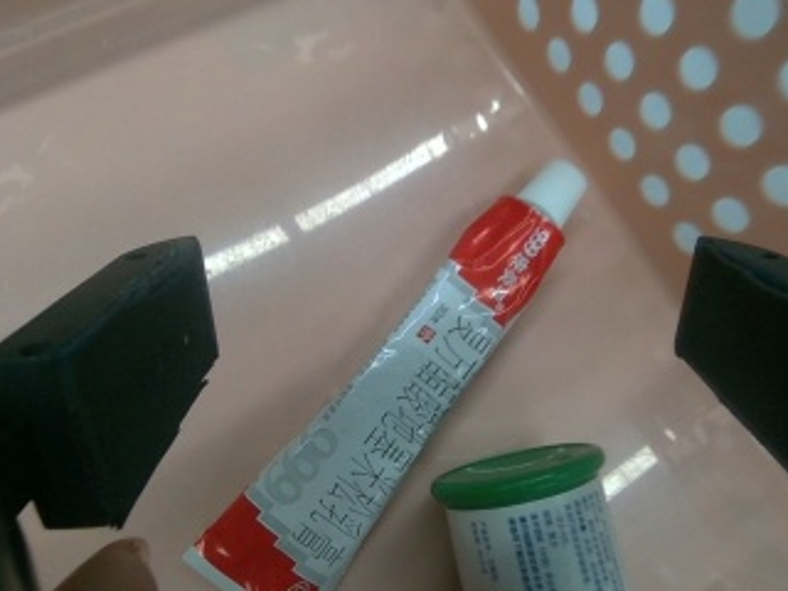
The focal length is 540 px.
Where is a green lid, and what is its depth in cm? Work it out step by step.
Position in the image: (520, 474)
Opposite edges: (435, 496), (605, 457)
Apparent size = sqrt((605 - 435)**2 + (496 - 457)**2) = 174 px
Real size ~ 3.7 cm
Depth = focal length * real size / apparent size = 540 * 3.7 / 174 = 11.5 cm
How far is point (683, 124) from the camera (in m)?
0.122
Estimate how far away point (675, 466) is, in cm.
14.6
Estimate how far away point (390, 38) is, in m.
0.163
